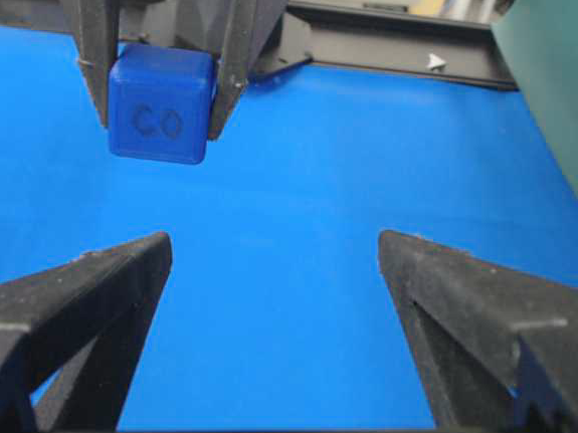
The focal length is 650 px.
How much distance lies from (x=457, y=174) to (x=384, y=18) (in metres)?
0.32

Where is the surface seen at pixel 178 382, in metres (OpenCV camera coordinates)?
(-0.073, 0.110, 0.433)

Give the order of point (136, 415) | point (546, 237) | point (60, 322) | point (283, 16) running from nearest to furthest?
point (60, 322), point (136, 415), point (546, 237), point (283, 16)

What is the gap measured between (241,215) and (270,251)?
0.05m

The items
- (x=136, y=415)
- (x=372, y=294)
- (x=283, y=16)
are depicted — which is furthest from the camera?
(x=283, y=16)

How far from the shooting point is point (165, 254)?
0.501 feet

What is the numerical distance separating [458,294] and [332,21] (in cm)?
81.7

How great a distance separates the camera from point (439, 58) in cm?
83.9

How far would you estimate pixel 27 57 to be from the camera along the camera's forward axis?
0.69m

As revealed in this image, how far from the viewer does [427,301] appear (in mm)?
124

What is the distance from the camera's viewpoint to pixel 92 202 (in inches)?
21.50

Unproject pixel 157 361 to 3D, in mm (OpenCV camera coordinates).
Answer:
(-89, 98, 441)

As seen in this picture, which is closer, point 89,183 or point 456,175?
point 89,183

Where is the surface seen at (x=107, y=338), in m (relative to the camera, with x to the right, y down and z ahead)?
(-0.036, 0.024, 0.127)

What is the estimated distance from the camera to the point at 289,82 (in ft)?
2.40

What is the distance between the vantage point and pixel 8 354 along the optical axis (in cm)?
8.1

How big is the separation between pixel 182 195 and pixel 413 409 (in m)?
0.27

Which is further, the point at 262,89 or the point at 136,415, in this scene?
the point at 262,89

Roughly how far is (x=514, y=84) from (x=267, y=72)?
12.46 inches

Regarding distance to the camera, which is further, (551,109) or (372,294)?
(551,109)

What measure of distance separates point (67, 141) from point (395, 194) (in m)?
0.31

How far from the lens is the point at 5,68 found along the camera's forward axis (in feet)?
2.19

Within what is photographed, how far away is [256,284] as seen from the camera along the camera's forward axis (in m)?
0.51
